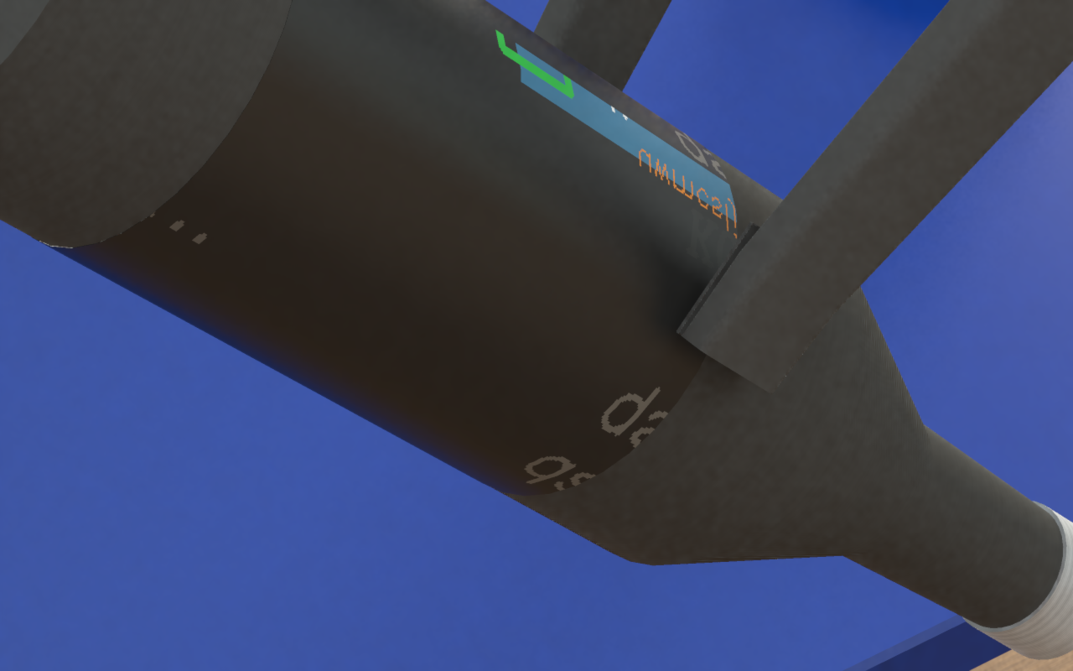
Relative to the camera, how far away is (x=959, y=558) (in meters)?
0.71

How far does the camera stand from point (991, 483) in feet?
2.34

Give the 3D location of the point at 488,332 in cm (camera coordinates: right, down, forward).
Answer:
(-0.8, -0.1, 59.9)

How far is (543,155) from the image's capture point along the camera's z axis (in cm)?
59.7

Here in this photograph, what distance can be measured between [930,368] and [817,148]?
0.337ft

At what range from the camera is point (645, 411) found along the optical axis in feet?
2.04

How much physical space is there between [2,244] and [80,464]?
9.7cm

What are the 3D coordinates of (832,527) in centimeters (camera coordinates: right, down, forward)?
(5.8, 3.7, 67.2)

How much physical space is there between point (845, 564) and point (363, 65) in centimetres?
44.0

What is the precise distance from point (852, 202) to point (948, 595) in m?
0.14

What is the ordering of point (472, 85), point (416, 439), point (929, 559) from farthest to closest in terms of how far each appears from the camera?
point (929, 559), point (416, 439), point (472, 85)

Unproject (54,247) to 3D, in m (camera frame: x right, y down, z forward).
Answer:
(-0.081, -0.015, 0.581)

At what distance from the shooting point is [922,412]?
1.02 metres

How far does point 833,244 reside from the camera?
0.61m

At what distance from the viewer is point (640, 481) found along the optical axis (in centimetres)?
63.4

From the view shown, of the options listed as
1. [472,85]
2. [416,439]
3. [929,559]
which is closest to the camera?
[472,85]

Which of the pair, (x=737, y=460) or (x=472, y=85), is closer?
(x=472, y=85)

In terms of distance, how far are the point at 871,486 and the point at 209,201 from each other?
0.17m

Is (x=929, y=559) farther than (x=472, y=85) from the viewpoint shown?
Yes

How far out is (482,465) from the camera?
0.63 metres

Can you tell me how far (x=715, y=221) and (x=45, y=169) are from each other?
134 millimetres

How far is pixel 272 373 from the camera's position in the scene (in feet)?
3.36
